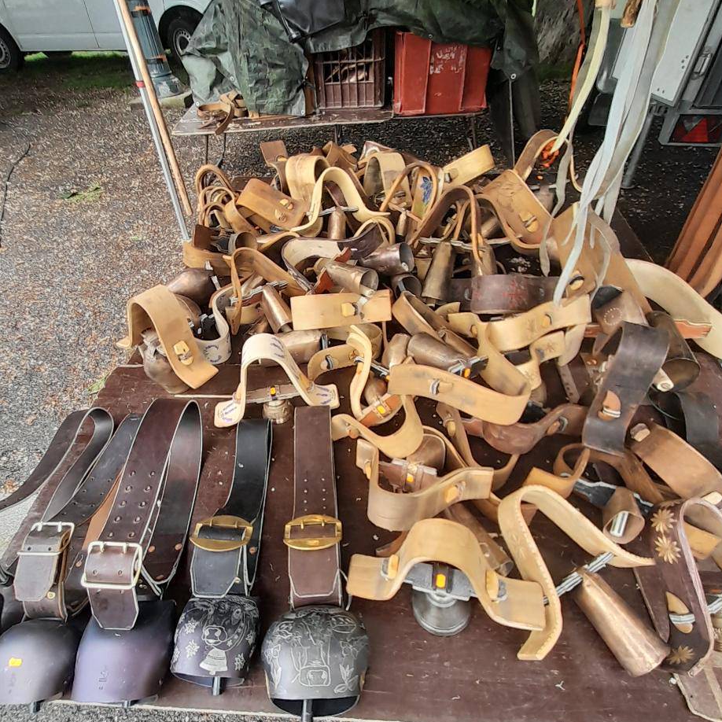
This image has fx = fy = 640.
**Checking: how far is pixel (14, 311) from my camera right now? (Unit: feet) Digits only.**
8.6

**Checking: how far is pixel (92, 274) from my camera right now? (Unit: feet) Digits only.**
9.2

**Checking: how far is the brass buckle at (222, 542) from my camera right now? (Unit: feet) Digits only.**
3.6

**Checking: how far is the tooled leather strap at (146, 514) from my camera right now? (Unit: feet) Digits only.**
4.0

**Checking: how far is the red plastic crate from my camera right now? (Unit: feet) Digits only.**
9.0

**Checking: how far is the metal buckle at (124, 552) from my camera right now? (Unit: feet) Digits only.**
3.4

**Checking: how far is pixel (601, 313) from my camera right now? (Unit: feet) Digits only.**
4.9

